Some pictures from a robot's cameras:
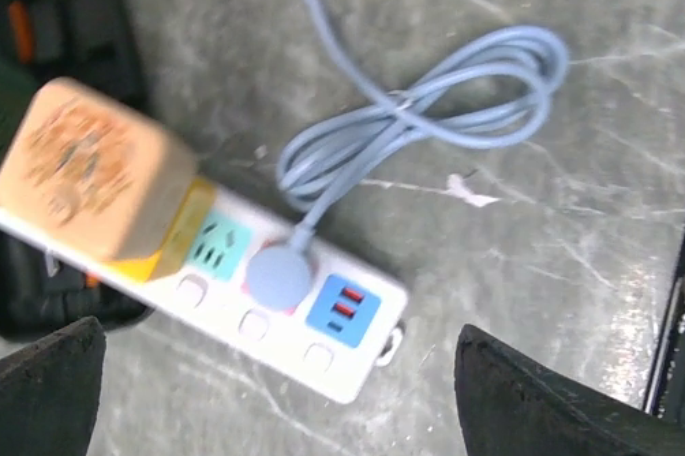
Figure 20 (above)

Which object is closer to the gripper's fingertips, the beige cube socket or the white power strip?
beige cube socket

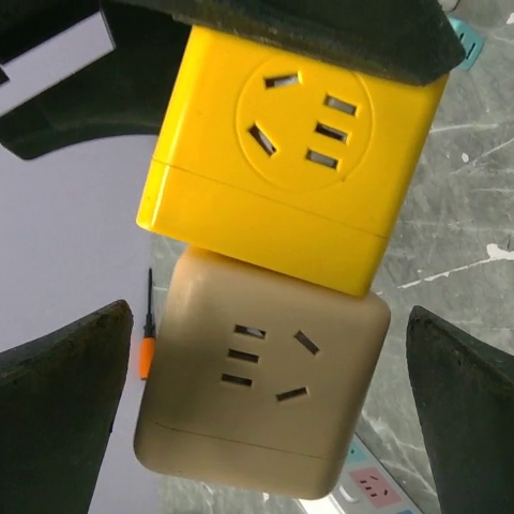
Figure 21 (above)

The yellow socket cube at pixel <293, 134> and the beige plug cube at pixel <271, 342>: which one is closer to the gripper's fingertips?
beige plug cube

